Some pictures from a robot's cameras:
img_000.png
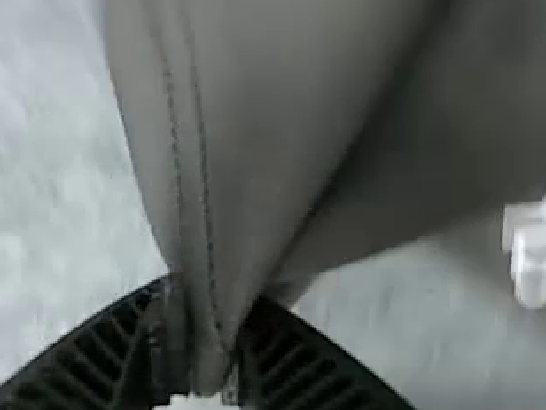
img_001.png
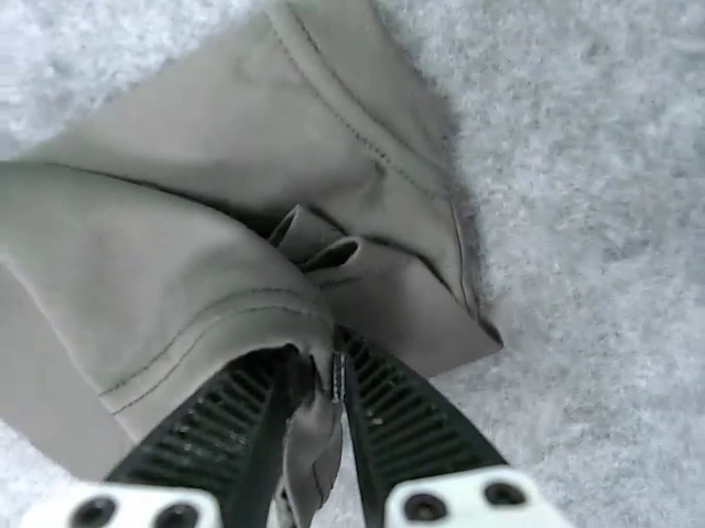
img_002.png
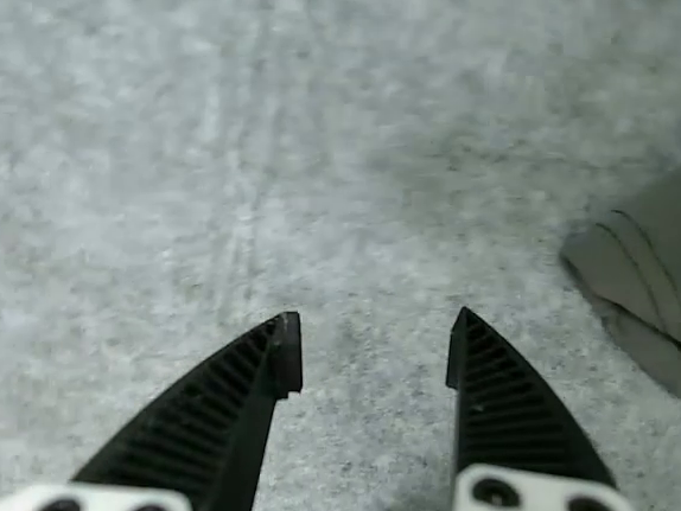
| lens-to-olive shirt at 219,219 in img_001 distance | 0.153 m |
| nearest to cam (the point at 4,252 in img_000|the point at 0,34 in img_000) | the point at 0,34 in img_000 |
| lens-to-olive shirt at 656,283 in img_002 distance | 0.162 m |
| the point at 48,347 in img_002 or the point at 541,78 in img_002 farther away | the point at 48,347 in img_002 |
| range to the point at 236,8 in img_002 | 0.136 m |
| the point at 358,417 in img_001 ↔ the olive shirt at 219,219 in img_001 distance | 0.081 m |
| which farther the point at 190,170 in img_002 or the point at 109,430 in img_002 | the point at 109,430 in img_002 |
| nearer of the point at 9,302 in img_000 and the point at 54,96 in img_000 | the point at 54,96 in img_000 |
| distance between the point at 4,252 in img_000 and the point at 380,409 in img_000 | 0.132 m |
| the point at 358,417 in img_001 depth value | 0.097 m |
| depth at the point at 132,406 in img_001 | 0.154 m |
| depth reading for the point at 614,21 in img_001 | 0.157 m |
